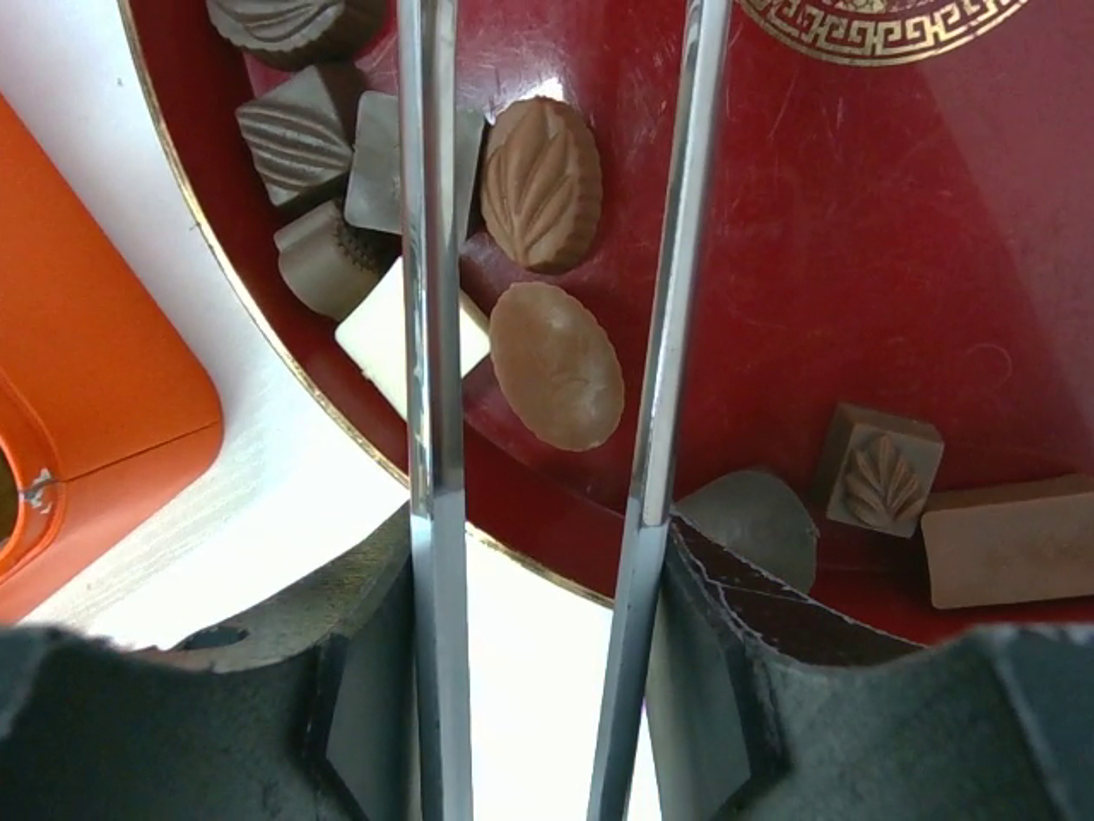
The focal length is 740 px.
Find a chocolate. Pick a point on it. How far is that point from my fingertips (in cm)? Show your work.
Where the fingertips would meet: at (538, 496), depth ≈ 15.0 cm
Chocolate: at (542, 161), depth ≈ 14.5 cm
Ahead = object depth − fingertip depth = 14.5 − 15.0 = -0.5 cm
Right of the fingertips ≈ 0.1 cm
Down from the fingertips ≈ -6.6 cm
Distance = √(ahead² + right² + down²) = √((-0.5)² + 0.1² + (-6.6)²) = 6.6 cm
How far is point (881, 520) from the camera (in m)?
0.146
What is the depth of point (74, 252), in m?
0.178
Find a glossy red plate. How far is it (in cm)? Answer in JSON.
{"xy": [990, 269], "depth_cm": 14.5}
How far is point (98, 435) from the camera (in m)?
0.157
